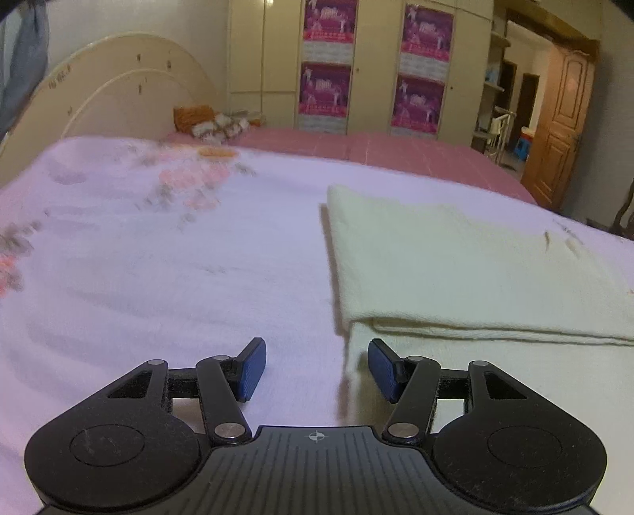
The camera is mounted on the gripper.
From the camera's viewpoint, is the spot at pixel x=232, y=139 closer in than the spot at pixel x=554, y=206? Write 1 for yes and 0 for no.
1
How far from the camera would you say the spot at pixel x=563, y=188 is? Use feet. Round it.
7 ft
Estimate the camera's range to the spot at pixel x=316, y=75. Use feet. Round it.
6 ft
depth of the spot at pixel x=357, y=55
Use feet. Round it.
6 ft
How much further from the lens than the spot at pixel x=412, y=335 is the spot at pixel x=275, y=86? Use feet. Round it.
6 ft
